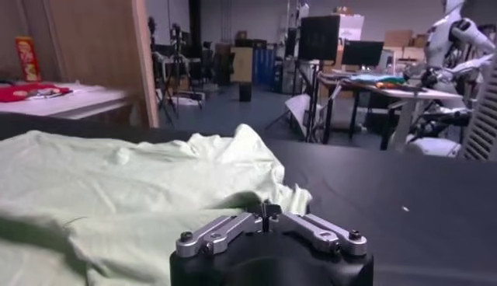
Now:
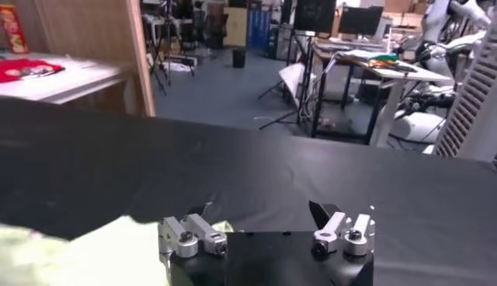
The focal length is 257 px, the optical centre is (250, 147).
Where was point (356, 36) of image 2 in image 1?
[360, 67]
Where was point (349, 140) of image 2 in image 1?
hidden
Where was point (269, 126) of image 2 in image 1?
hidden
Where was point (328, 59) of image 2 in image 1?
[334, 85]
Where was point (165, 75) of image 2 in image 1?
[173, 109]
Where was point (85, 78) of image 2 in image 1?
[90, 99]
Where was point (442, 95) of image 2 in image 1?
[456, 112]
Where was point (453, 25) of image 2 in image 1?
[456, 51]
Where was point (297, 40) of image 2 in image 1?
[302, 72]
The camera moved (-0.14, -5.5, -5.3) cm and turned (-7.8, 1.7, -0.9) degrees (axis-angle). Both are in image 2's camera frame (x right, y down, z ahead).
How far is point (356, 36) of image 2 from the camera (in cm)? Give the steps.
In image 1: (360, 67)
Lens distortion: small
With the camera's turn undone = (360, 67) rotated by (7.8, -1.7, 0.9) degrees = (358, 30)
Shift in y = 30 - 36 = -6 px, too small to triangulate
Depth by eye ~ 352.7 cm
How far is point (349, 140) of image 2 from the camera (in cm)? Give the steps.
In image 1: hidden, so can't triangulate
Depth by eye ~ 243.0 cm
